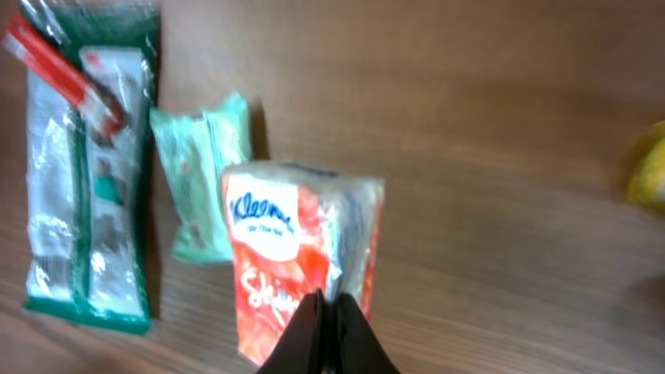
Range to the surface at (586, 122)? ~21.2 cm.
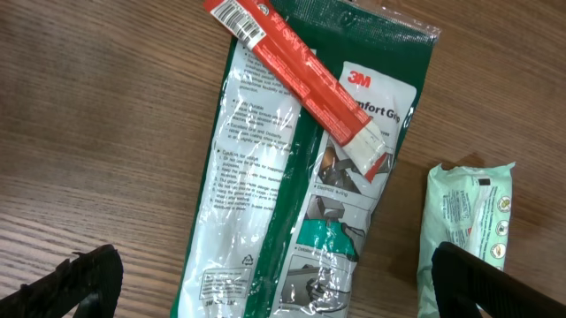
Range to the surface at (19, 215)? ~18.2 cm.
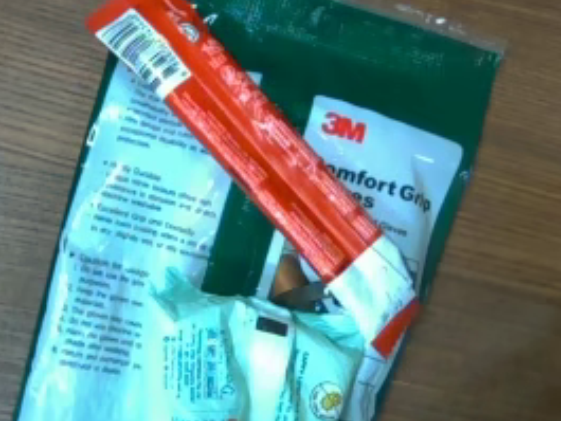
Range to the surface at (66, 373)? ~22.8 cm.
